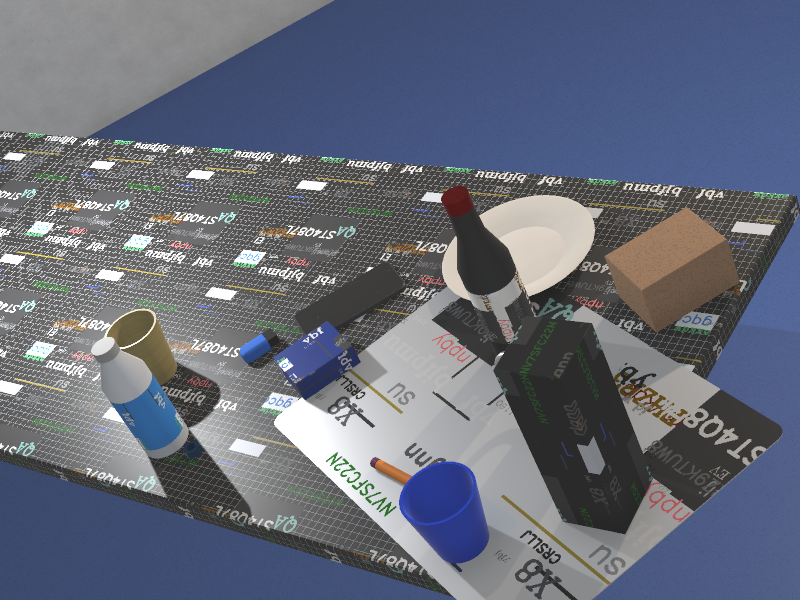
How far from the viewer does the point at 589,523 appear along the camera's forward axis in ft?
4.747

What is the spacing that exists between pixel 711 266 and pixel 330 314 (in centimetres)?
49.4

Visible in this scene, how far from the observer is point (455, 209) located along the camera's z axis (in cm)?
153.6

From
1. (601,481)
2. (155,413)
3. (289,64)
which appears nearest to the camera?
(601,481)

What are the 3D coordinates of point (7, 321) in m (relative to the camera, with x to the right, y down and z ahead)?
(-0.567, 0.031, 2.133)

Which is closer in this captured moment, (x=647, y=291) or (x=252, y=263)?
(x=647, y=291)

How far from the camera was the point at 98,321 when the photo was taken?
2046 mm

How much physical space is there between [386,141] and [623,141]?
61.6 cm

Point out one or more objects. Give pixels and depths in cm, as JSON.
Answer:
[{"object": "bottle", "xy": [139, 400], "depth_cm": 171.9}, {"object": "plug", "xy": [259, 346], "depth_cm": 184.2}]

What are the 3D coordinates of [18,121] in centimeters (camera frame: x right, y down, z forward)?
(-102.8, -48.1, 398.0)

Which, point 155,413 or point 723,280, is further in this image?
point 155,413

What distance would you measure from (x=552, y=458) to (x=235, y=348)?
0.610m

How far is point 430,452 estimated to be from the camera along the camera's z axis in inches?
63.47

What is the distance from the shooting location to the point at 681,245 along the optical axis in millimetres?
1615

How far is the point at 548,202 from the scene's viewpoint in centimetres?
184.0

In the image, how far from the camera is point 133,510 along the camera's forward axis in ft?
9.320

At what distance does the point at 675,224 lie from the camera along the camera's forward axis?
1.645 meters

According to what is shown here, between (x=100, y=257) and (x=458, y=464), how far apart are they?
2.908ft
